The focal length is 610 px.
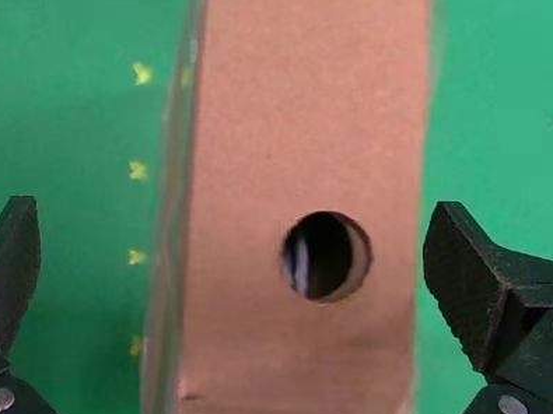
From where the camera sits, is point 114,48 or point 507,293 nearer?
point 507,293

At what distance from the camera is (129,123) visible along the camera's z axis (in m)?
0.347

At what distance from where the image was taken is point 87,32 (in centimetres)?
34.5

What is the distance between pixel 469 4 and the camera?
1.230ft

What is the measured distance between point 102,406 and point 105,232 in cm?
9.9

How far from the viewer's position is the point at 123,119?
0.347 m

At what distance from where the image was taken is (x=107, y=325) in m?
0.344

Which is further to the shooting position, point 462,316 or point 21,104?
point 21,104

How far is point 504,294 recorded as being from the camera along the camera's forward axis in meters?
0.121

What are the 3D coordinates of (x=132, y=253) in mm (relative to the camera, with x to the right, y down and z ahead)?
(-84, 27, 347)

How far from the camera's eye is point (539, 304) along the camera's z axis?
11.5 cm

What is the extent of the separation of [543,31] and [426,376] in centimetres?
21.5

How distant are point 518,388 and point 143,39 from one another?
0.307 metres

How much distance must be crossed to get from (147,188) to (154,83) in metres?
0.062

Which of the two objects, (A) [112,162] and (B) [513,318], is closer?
(B) [513,318]

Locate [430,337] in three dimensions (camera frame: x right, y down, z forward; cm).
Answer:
(8.6, 7.4, 36.5)

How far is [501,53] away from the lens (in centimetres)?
37.7
